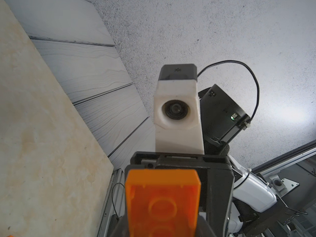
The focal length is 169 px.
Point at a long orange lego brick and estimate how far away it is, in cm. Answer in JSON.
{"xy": [162, 199], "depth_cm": 7.0}
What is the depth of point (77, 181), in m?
0.431
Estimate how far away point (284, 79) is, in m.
0.937
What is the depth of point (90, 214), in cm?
42.6
